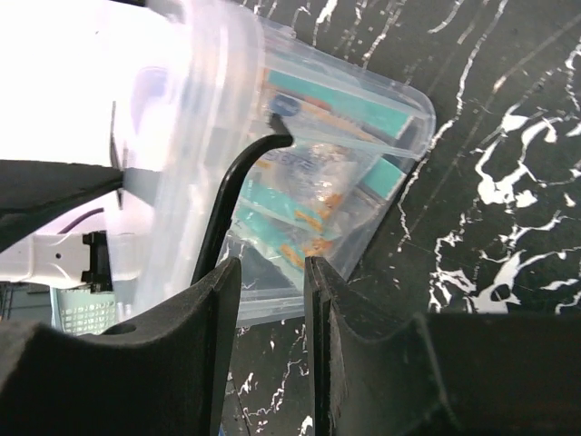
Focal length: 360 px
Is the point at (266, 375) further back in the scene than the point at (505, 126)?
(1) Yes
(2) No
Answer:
1
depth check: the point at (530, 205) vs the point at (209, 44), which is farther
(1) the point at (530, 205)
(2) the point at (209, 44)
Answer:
1
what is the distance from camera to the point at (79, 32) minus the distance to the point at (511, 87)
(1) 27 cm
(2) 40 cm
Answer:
2
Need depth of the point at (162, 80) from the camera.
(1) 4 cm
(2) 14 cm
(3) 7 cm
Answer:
2
